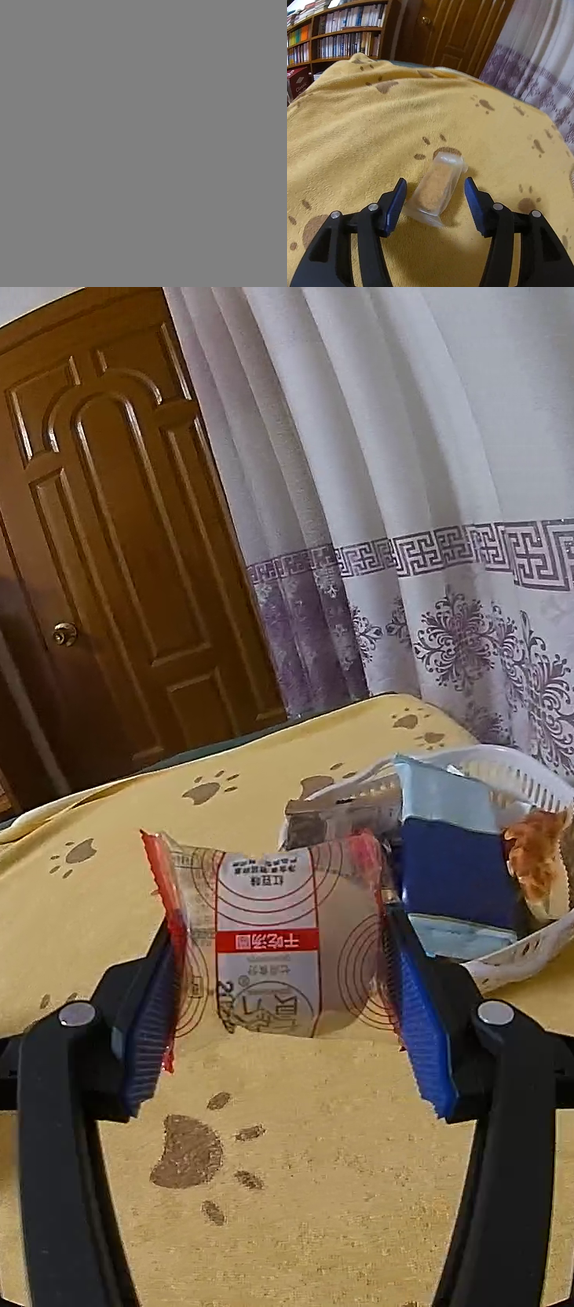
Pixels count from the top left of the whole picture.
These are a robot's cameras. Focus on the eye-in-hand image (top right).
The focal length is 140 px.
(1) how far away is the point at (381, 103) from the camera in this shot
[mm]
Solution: About 182 millimeters.
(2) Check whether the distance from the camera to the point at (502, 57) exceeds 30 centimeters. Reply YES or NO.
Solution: YES.
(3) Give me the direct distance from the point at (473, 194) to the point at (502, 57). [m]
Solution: About 1.015 meters.
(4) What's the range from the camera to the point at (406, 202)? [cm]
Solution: About 11.5 centimeters.
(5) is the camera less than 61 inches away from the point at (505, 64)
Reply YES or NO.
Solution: YES.
